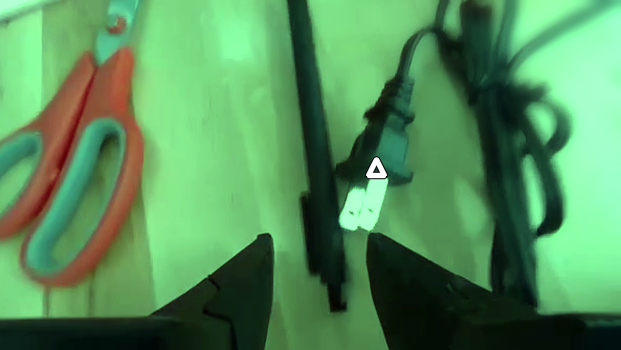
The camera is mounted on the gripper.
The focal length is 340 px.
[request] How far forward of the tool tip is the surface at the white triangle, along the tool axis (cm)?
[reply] 1.0 centimetres.
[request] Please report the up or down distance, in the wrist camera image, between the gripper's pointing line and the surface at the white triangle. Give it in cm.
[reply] 2.4 centimetres up.
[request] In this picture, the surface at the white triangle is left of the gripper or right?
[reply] Right.
